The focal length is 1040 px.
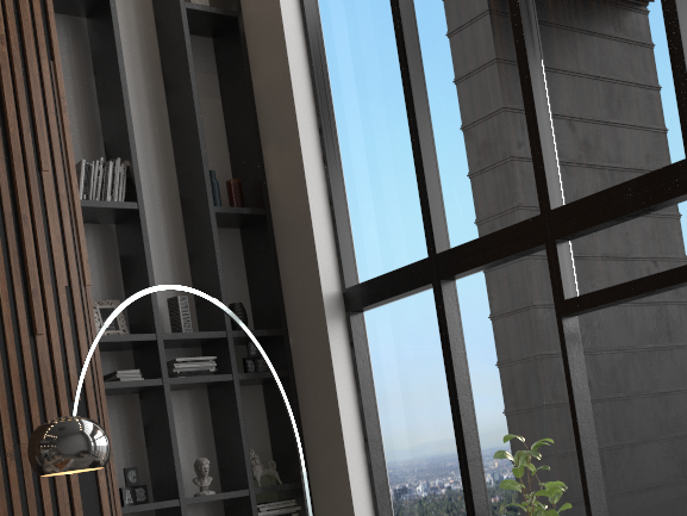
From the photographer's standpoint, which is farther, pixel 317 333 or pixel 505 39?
pixel 317 333

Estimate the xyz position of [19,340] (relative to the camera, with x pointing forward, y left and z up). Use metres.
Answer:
(5.67, 1.77, -0.44)

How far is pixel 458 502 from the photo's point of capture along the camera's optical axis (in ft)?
19.9

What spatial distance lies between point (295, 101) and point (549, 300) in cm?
229

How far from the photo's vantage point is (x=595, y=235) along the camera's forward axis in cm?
540

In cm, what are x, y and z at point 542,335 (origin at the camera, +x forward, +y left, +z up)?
(564, -106, -42)

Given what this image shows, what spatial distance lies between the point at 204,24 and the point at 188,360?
2.36 meters

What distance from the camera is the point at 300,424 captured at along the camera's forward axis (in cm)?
685

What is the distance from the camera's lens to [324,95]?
23.2 feet

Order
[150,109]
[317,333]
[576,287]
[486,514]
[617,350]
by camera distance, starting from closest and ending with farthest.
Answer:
[576,287] → [486,514] → [317,333] → [150,109] → [617,350]

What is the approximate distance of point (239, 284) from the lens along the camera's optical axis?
7.26m

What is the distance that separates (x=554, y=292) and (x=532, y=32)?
1352 millimetres

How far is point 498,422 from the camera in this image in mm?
5859

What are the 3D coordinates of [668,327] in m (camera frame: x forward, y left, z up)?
(9.91, -3.04, -0.66)

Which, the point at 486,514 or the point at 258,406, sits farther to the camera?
the point at 258,406

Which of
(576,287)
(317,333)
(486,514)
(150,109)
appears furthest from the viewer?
(150,109)

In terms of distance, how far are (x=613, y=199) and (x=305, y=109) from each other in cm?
247

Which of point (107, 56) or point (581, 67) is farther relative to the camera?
point (107, 56)

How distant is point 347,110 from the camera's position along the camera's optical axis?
274 inches

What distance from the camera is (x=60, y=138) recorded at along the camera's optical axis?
615 centimetres

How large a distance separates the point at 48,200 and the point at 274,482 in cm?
242

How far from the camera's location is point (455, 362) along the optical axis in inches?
237

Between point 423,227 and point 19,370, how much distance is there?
98.1 inches
